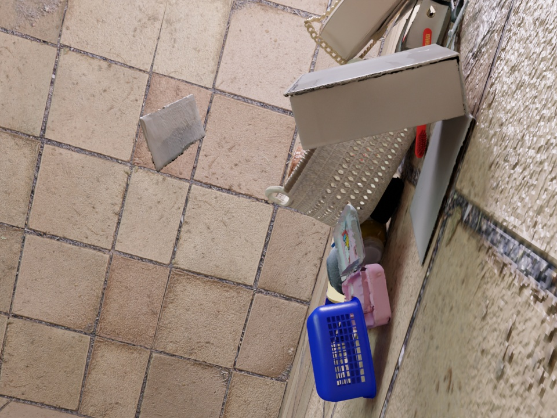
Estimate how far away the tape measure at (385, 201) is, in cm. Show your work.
Edges: (402, 180), (377, 222)
True size across the line of sight ≈ 7.3 cm
Size in the image = √((402 − 377)² + (222 − 180)²) = 49 px
Focal length ≈ 530 px
Depth = focal length × true size ÷ size in the image = 530 × 7.3 ÷ 49 = 79.0 cm
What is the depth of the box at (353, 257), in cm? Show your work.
Edges: (345, 205), (375, 327)
True size across the line of sight ≈ 16.7 cm
Size in the image = √((375 − 345)² + (327 − 205)²) = 126 px
Depth = focal length × true size ÷ size in the image = 530 × 16.7 ÷ 126 = 70.2 cm
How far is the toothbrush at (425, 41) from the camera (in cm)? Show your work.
Edges: (425, 28), (420, 158)
True size across the line of sight ≈ 17.9 cm
Size in the image = √((425 − 420)² + (158 − 28)²) = 130 px
Depth = focal length × true size ÷ size in the image = 530 × 17.9 ÷ 130 = 73.0 cm
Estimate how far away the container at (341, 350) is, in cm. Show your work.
Edges: (332, 303), (347, 400)
True size across the line of sight ≈ 11.4 cm
Size in the image = √((347 − 332)² + (400 − 303)²) = 98 px
Depth = focal length × true size ÷ size in the image = 530 × 11.4 ÷ 98 = 61.7 cm
